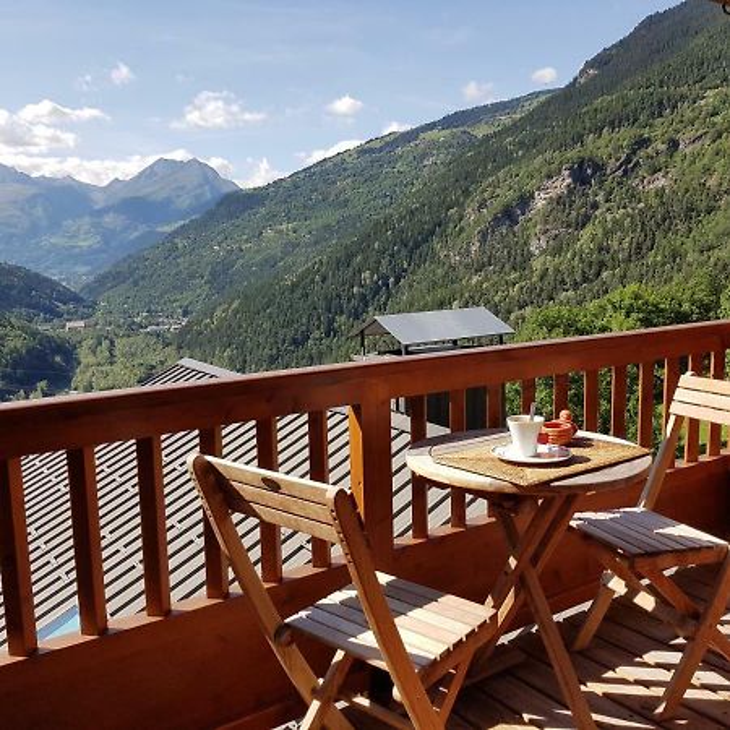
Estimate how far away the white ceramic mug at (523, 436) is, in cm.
242.6
